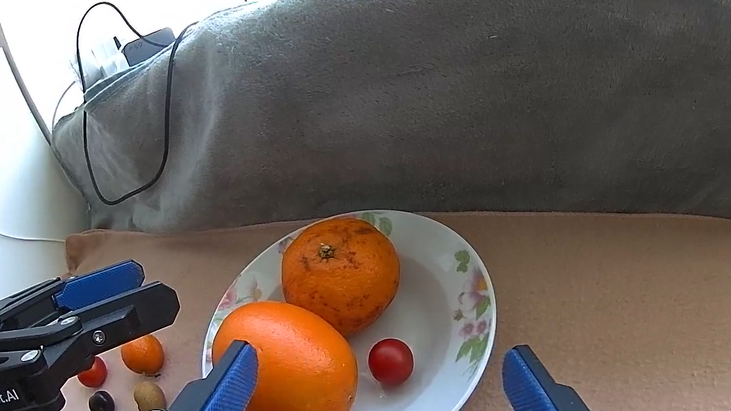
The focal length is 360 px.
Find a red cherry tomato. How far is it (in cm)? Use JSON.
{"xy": [390, 357], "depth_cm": 16.9}
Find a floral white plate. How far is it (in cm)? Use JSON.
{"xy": [444, 310], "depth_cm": 19.8}
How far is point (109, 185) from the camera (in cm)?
33.2
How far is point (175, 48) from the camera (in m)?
0.214
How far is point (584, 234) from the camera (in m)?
0.213
